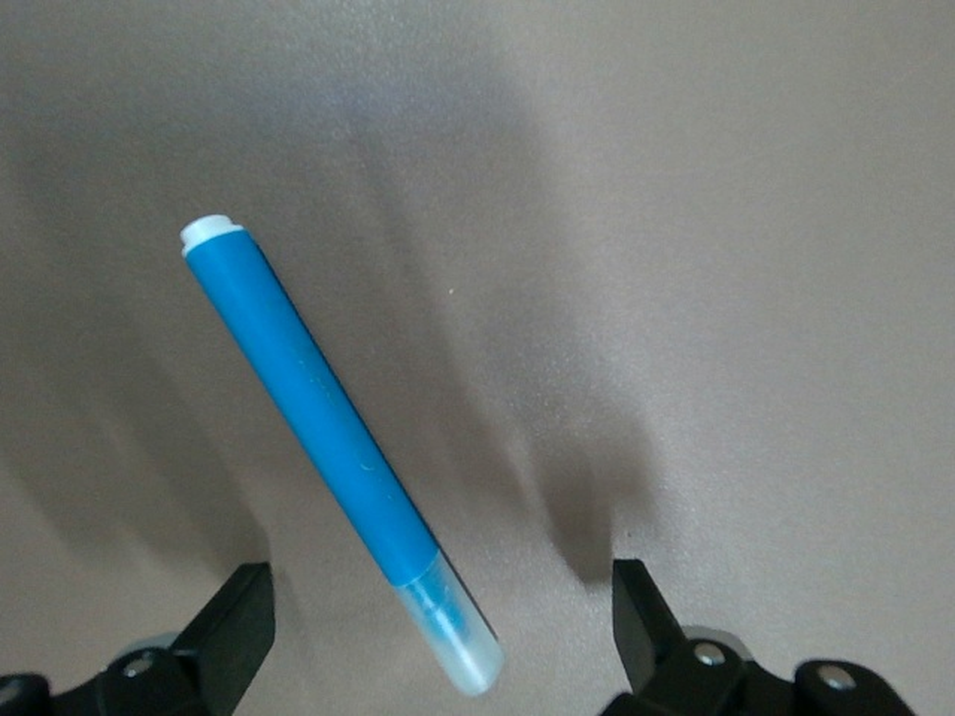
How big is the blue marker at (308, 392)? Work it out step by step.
True size ≈ 13.4 cm
Endpoints: (200, 219), (491, 685)
Apparent size = sqrt((491 - 200)^2 + (685 - 219)^2) = 549 px
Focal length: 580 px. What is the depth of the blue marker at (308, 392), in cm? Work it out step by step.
Depth = focal length * true size / apparent size = 580 * 13.4 / 549 = 14.2 cm
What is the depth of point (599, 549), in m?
0.153
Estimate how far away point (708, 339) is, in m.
0.147
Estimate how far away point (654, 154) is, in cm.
14.0
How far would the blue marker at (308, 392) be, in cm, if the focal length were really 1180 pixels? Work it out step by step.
Depth = focal length * true size / apparent size = 1180 * 13.4 / 549 = 28.8 cm
